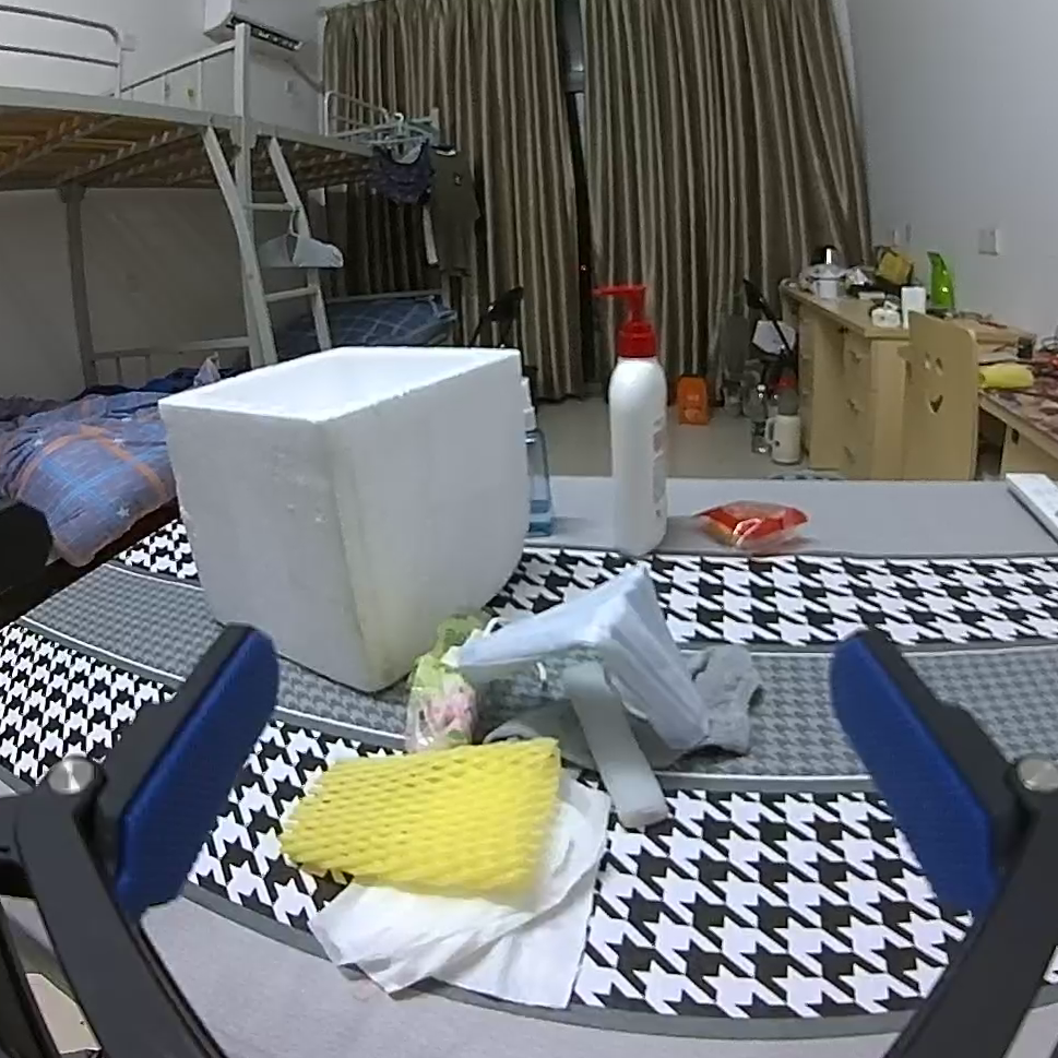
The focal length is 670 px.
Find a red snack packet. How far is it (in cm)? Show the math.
Pixel: (755, 524)
Opposite edges: (703, 524), (803, 524)
Span in the image = 803 - 703 = 100 px
Physical span ~ 7.9 cm
Distance from the camera = focal length * physical span / span in the image = 670 * 7.9 / 100 = 52.9 cm
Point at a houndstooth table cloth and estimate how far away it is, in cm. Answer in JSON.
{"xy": [825, 877], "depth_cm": 20.8}
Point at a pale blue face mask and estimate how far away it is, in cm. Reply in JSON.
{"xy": [607, 637], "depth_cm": 25.2}
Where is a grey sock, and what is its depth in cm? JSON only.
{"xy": [727, 697], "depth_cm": 31.6}
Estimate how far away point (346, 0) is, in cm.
368.7
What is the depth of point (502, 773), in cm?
24.7
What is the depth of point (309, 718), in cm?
32.6
